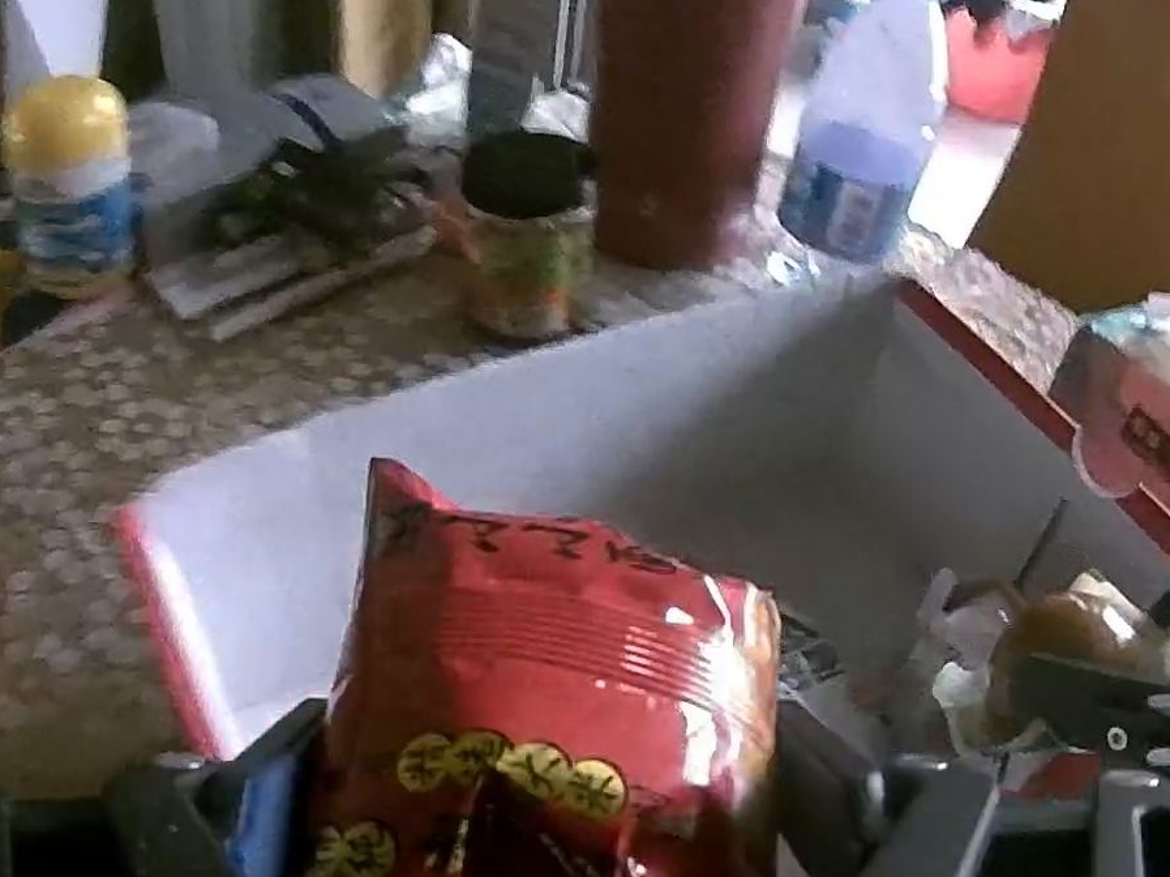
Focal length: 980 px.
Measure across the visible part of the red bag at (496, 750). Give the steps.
Real size ≈ 5.8 cm
Edges: (327, 717), (772, 804)
Apparent size = √((772 − 327)² + (804 − 717)²) = 453 px
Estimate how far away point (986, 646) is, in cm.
26.8
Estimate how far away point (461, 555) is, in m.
0.131
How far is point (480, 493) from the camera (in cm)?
29.9
